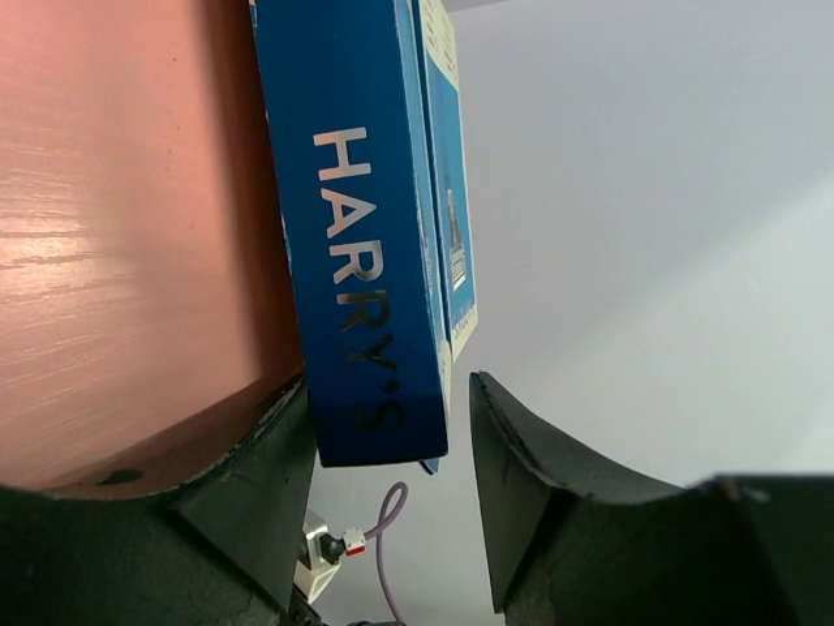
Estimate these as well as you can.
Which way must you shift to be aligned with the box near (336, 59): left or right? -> Left.
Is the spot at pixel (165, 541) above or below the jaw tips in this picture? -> Below.
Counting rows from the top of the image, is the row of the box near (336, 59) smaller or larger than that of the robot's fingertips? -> Smaller.
